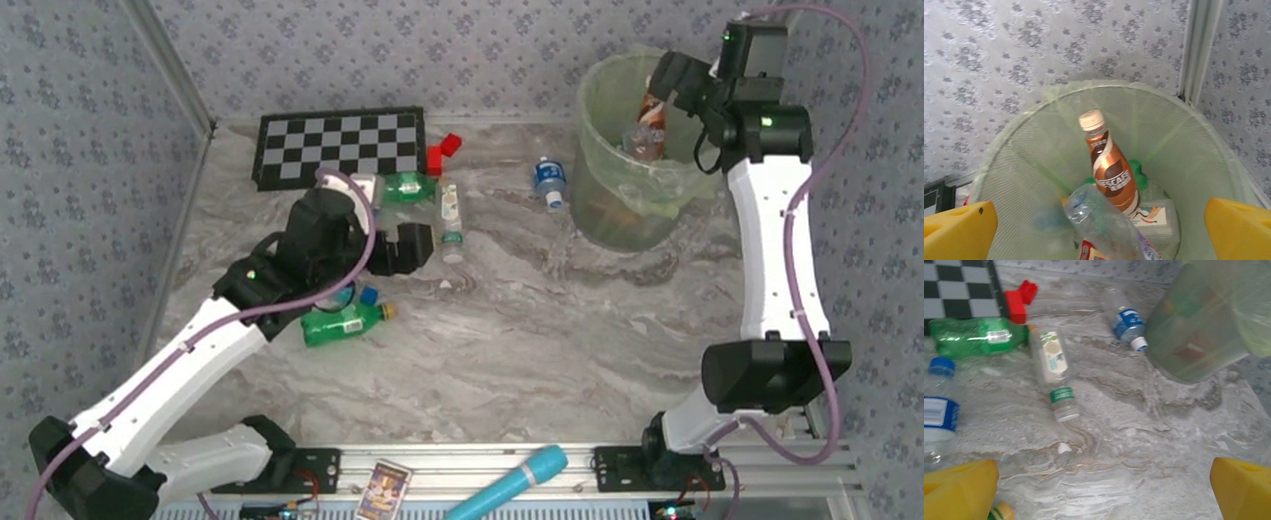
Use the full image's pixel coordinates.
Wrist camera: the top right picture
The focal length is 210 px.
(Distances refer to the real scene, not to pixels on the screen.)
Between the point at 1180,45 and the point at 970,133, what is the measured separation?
526 millimetres

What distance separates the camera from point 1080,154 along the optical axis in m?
0.350

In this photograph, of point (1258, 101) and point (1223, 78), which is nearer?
point (1258, 101)

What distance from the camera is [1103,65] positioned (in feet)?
1.492

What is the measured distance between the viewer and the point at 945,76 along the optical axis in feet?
1.226

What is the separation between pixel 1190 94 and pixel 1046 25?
416 mm

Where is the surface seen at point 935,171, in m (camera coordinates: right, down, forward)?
(-0.439, 0.112, 0.567)

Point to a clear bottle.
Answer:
(1103, 225)

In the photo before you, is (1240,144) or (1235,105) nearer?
(1235,105)

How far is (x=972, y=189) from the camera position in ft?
0.748

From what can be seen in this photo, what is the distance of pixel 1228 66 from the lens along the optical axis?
0.420 meters

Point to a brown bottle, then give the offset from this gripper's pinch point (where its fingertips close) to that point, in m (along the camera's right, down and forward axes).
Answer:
(1111, 173), offset (0.017, 0.024, 0.198)

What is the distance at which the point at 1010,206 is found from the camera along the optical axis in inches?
10.37

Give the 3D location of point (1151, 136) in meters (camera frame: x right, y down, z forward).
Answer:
(0.076, 0.009, 0.302)

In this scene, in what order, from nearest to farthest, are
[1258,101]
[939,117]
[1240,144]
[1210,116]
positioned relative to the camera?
[1258,101], [939,117], [1240,144], [1210,116]

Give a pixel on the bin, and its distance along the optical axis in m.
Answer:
[1027,162], 0.292 m

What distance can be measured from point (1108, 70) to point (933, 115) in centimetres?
37.7

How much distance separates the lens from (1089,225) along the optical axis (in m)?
0.248

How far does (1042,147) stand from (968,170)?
432 millimetres

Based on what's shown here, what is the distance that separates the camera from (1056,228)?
35.5cm
